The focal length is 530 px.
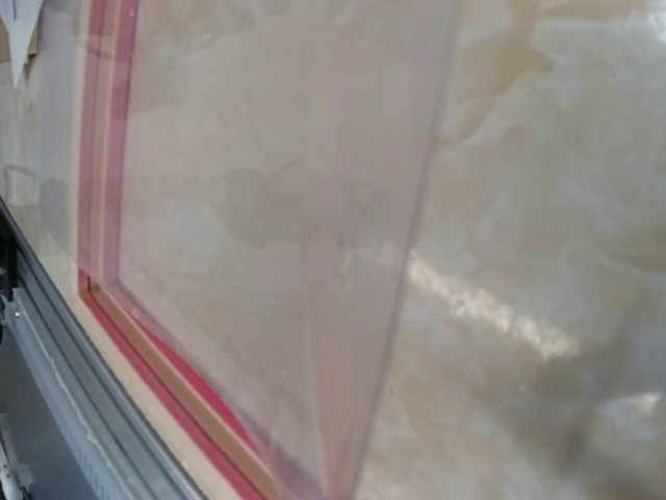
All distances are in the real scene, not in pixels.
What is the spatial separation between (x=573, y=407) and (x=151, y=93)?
0.199 meters

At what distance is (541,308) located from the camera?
0.103 m

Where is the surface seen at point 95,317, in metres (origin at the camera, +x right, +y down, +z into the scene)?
(-0.115, 0.033, 0.248)

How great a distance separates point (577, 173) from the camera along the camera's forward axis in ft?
0.311

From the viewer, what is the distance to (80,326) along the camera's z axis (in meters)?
0.333

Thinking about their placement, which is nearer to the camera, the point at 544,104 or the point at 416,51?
the point at 544,104

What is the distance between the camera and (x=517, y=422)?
0.360ft

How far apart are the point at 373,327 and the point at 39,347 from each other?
0.388 metres

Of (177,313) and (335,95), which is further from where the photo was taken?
(177,313)

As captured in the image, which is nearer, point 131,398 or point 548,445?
point 548,445

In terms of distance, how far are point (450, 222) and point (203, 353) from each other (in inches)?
5.07

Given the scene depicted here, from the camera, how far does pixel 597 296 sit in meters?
0.094

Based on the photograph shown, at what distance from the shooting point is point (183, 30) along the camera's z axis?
19.2cm

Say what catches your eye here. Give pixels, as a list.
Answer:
- clear pane [282,208]

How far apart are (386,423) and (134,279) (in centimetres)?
16.0

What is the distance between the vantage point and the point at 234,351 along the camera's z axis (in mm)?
191

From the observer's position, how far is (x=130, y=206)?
0.803 ft

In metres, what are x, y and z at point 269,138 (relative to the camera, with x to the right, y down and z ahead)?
(-0.018, -0.035, 0.161)
